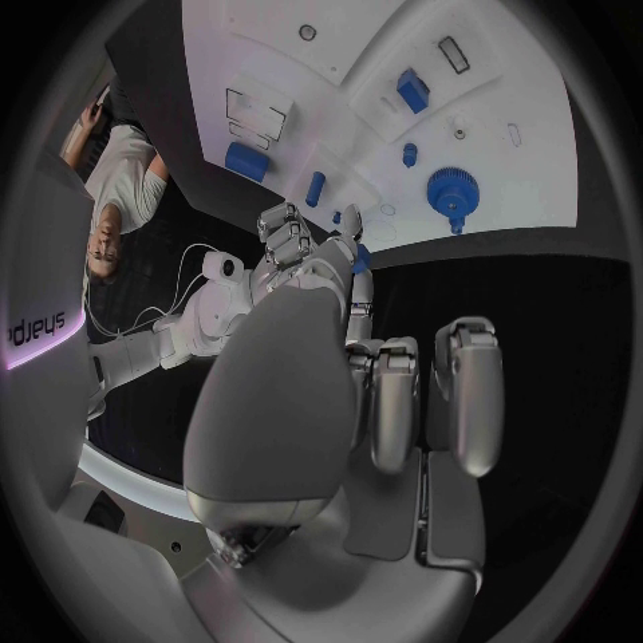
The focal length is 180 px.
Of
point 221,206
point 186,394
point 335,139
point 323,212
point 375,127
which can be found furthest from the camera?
point 186,394

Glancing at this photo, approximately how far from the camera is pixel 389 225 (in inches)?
10.84

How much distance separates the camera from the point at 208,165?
25.3 centimetres

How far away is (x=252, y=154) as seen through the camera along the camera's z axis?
0.194 metres

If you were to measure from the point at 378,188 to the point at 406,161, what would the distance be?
74 millimetres

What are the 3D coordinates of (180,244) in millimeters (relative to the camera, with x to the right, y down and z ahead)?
(-925, -412, 909)

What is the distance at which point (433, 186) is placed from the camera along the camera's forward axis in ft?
0.498

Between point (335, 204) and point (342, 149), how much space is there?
8.8cm

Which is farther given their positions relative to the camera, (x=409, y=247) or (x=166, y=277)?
(x=166, y=277)

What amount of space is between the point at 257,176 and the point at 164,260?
1150mm

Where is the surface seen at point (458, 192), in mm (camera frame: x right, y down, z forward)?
(134, -106, 133)

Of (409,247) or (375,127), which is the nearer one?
(375,127)

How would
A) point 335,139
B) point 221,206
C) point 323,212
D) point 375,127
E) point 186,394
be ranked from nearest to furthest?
point 375,127 → point 335,139 → point 323,212 → point 221,206 → point 186,394

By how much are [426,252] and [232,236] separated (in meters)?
1.184

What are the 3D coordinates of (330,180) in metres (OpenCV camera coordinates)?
(0.007, -0.150, 0.208)

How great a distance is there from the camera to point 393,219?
0.253m

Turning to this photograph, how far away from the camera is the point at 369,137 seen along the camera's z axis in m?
0.142

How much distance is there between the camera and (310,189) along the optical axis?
200 mm

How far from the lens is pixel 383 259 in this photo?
41.0 cm

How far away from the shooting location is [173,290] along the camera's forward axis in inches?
36.57

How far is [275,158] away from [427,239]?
25.4cm

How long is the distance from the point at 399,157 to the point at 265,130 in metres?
0.143
